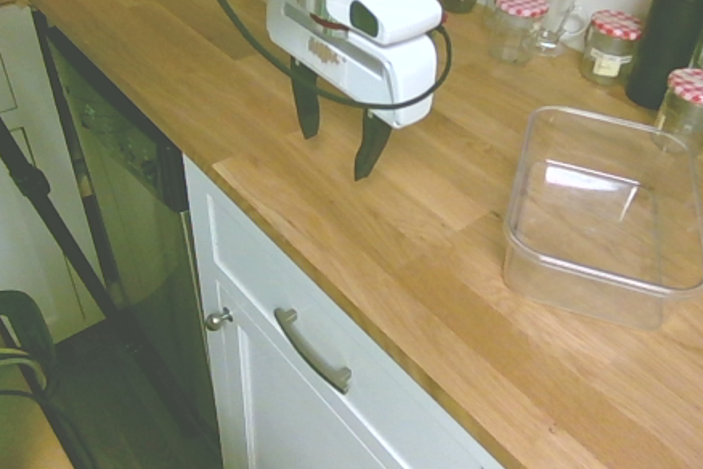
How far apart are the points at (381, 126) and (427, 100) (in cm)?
6.2
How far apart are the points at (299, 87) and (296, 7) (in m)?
0.089
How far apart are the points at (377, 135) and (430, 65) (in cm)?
9.9
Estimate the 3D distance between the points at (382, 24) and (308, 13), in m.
0.119
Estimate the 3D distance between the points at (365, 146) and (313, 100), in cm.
9.1
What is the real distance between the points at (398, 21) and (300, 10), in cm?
13.7
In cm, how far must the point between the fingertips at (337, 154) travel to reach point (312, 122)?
4.5
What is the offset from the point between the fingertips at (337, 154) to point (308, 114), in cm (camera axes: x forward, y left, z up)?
-0.3, 3.0, 4.2
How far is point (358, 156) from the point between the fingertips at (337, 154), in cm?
5.3
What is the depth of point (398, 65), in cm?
50.4
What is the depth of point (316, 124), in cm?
67.7
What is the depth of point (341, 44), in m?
0.562
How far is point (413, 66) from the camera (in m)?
0.513
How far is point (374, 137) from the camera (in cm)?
59.2
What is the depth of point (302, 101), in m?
0.654
